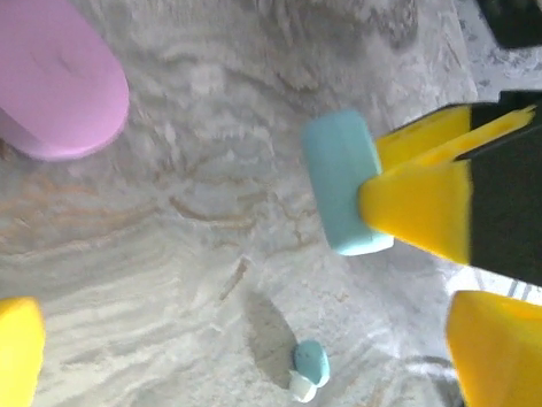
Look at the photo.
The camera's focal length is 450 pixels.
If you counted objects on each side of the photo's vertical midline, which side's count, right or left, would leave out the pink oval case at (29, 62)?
right
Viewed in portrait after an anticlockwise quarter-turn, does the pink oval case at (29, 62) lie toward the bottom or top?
bottom
